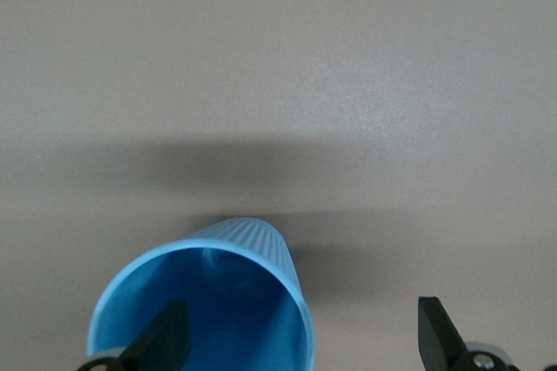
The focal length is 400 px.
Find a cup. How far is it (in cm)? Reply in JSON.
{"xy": [232, 270], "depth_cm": 24.1}
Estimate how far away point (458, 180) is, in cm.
24.8
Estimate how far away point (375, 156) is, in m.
0.244
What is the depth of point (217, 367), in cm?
18.0
